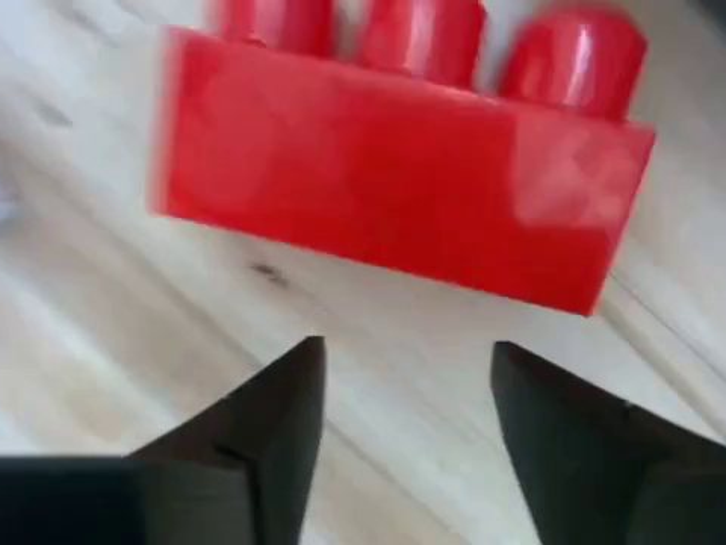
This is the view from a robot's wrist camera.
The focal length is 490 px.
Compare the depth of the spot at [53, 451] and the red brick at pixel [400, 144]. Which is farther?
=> the spot at [53, 451]
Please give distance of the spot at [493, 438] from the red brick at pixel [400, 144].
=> 9.3 centimetres
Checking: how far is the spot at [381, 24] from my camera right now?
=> 9.2 centimetres
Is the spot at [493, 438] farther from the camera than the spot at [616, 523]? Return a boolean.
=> true
